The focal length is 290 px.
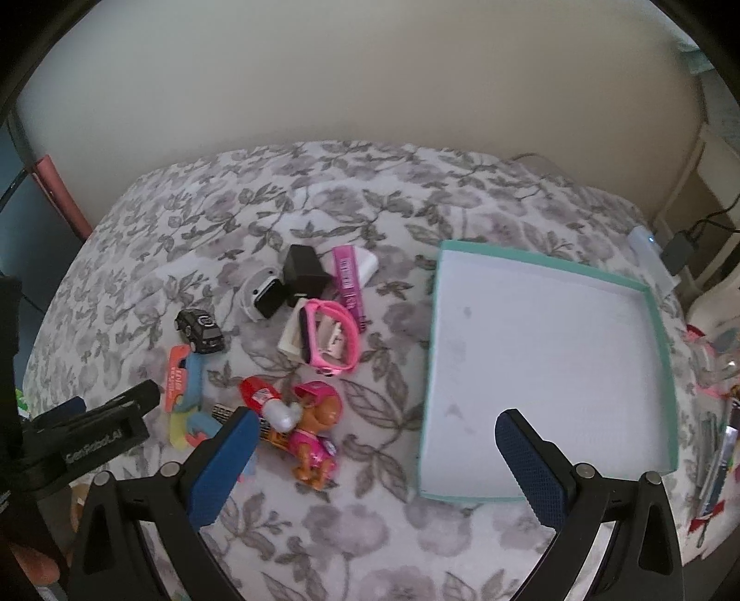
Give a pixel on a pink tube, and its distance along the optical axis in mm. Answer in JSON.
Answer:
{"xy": [349, 278], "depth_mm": 253}

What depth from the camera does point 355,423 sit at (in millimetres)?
229

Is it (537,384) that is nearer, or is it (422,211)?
(537,384)

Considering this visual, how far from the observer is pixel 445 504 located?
0.628 ft

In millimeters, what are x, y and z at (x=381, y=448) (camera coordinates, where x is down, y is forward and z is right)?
(100, 218, 5)

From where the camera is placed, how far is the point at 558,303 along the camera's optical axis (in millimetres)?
265

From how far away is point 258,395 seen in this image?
0.685 ft

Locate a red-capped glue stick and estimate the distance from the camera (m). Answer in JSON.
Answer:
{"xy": [268, 402], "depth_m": 0.198}

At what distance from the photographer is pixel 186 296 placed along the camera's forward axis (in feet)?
0.999

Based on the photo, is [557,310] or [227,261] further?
[227,261]

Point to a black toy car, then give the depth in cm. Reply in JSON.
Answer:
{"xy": [201, 331], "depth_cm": 24.0}

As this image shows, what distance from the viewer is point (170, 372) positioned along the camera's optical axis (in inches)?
9.17

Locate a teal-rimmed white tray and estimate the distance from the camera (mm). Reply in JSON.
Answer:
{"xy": [546, 352], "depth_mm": 242}

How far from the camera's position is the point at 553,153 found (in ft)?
1.252

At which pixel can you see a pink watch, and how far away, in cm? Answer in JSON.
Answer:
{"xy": [331, 342], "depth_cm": 23.1}

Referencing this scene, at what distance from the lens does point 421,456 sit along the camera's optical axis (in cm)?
18.7

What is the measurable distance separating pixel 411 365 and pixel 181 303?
0.290 metres

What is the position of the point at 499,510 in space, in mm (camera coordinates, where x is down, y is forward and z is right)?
(153, 183, 103)

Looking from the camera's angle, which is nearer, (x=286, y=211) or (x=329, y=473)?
(x=329, y=473)

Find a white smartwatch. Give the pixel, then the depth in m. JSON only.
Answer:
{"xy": [266, 296], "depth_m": 0.265}

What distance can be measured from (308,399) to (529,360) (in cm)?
20.0

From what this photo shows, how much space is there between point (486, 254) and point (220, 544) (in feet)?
1.281
